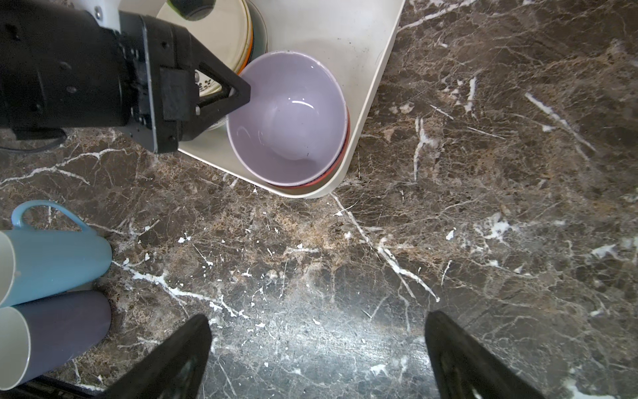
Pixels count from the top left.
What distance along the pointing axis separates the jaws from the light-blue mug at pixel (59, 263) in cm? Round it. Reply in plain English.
Approximately 16 centimetres.

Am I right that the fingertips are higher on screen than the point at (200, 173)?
No.

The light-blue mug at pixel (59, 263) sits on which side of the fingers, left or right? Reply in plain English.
Left, no doubt.

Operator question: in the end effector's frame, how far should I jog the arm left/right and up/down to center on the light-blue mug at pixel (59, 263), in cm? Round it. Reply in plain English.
Go 32 centimetres to the left and 11 centimetres down.

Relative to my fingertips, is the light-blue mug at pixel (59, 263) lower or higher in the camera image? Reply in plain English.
In the camera image, the light-blue mug at pixel (59, 263) appears higher than the fingertips.

